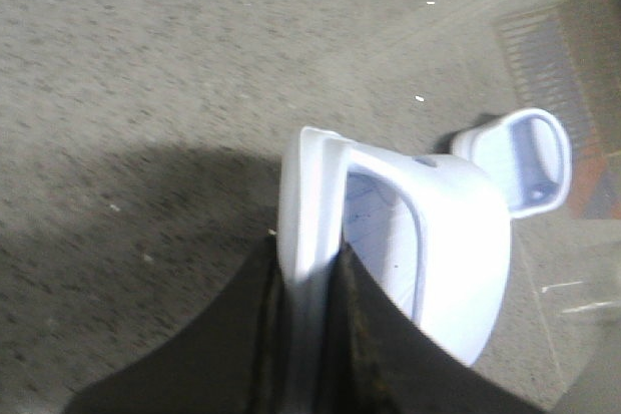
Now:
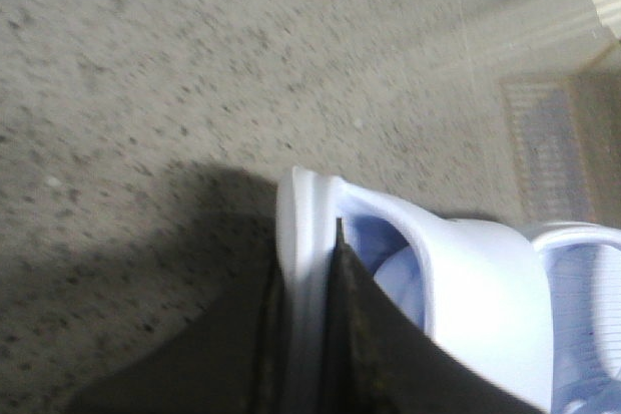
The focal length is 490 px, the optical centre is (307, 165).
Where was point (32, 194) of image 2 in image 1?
hidden
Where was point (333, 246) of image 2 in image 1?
[415, 242]
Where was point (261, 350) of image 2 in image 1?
on the gripper
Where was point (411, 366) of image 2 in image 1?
on the gripper
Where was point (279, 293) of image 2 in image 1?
on the gripper
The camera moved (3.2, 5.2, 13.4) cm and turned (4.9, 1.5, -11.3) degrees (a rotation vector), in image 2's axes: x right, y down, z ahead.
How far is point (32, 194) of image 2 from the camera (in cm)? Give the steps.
In image 1: hidden, so can't triangulate
Depth: about 12.3 cm
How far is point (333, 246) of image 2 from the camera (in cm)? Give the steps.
In image 1: (415, 242)
Lens distortion: small
Without the rotation = (415, 242) rotated by (-4.9, -1.5, 11.3) degrees = (382, 304)
Disparity in y = 304 - 246 = 58 px
Pixels from centre = 304 - 165 = 139 px
Depth = (focal length * move down - pixels from centre * move ahead) / disparity = (490 * 5.2 - 139 * 13.4) / 58 = (2548 - 1862.6) / 58 = 685.4 / 58 = 11.8 cm
